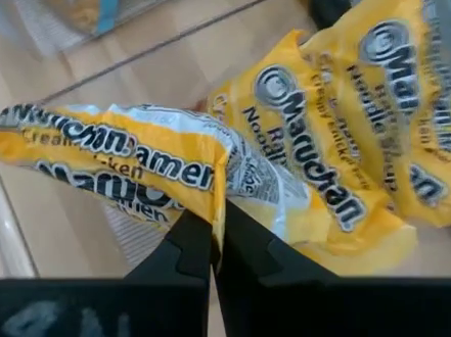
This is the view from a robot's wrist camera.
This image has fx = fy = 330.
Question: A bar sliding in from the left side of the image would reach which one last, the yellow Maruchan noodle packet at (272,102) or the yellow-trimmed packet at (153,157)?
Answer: The yellow Maruchan noodle packet.

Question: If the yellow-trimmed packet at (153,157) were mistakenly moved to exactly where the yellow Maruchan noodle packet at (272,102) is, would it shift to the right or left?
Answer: Right.

